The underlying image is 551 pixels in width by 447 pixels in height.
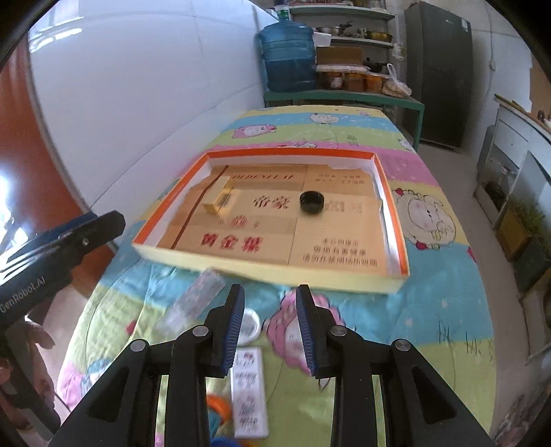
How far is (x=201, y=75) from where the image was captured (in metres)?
0.416

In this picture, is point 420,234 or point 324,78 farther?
point 324,78

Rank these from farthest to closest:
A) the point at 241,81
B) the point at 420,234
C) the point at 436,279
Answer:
1. the point at 241,81
2. the point at 420,234
3. the point at 436,279

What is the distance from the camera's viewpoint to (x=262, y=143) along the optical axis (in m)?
0.439

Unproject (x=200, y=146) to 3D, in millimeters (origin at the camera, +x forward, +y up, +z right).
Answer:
(479, 221, -181)

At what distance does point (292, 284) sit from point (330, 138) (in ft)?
1.191

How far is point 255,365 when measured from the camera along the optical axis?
142 millimetres

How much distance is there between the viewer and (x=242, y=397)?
0.124 m

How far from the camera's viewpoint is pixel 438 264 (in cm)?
18.5

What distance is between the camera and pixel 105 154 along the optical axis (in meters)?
0.232

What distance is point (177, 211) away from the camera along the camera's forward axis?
0.297m

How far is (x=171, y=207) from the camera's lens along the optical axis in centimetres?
28.9

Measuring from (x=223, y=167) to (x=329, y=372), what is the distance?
37.8cm

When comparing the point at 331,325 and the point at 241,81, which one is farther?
the point at 241,81

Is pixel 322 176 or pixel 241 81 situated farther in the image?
pixel 241 81

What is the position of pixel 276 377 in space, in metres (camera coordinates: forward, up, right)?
(0.142, -0.115, 0.003)

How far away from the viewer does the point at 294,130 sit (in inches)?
18.91

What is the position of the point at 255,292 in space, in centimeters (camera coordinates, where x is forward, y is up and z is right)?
(19.9, -5.6, -1.7)

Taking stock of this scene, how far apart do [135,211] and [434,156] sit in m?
2.047

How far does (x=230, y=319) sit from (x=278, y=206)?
20.0 cm

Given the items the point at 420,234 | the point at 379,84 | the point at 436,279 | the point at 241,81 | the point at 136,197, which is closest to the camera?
the point at 436,279

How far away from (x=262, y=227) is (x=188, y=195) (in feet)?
0.494

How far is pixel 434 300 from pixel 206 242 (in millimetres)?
266
